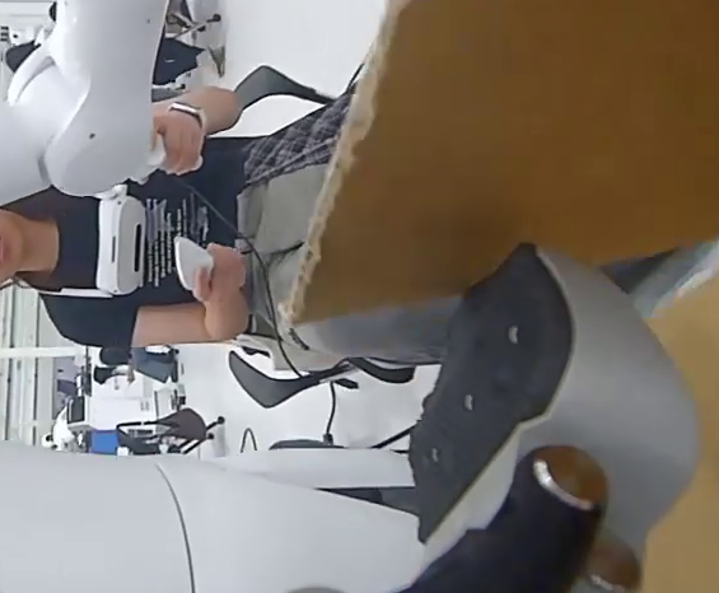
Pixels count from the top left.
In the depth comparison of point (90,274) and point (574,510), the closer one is point (574,510).
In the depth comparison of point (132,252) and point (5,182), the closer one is point (5,182).
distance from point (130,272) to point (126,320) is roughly 4.5 inches
